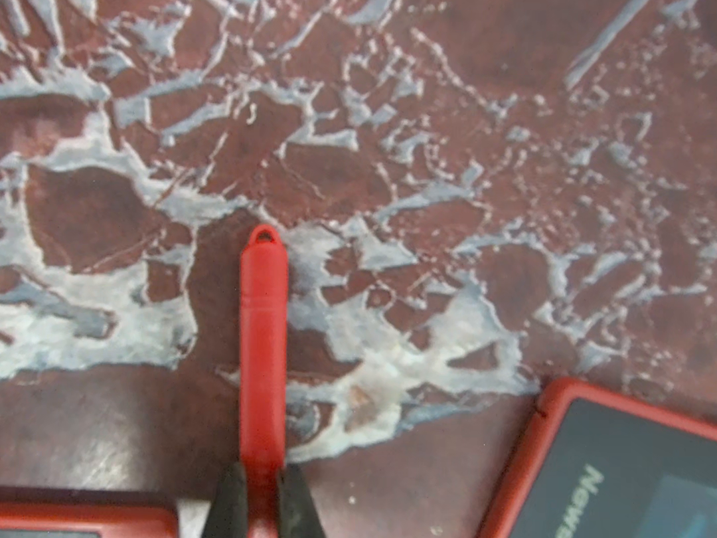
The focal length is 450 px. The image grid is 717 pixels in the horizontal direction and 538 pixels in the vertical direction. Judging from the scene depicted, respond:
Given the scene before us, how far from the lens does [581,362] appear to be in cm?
11.1

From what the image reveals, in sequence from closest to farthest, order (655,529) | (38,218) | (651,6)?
(38,218) → (651,6) → (655,529)

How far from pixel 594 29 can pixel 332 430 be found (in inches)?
3.59

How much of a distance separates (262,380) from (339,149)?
0.046m

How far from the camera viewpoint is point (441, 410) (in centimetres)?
10.5

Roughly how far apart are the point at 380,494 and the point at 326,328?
3.8 cm

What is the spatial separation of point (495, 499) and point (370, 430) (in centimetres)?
3.2

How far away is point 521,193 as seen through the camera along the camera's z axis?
99mm

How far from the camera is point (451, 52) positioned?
90 mm

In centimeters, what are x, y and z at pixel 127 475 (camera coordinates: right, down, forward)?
(-5.0, 4.2, 9.1)

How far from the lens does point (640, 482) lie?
115 mm

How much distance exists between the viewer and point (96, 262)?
0.081 meters

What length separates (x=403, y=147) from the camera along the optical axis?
0.091 m

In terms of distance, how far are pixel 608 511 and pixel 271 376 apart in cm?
7.9

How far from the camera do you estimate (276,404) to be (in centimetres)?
9.1

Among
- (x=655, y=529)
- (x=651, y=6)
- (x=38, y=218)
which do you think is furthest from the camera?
(x=655, y=529)

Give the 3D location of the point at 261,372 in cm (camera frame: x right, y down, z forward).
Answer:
(-2.0, 1.9, 8.9)

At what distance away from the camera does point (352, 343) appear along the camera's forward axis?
0.097m

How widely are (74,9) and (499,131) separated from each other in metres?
0.085

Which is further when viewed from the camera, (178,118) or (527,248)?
(527,248)

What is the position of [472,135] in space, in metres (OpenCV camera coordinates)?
(0.021, -0.025, 0.094)

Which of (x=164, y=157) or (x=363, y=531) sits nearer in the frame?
(x=164, y=157)
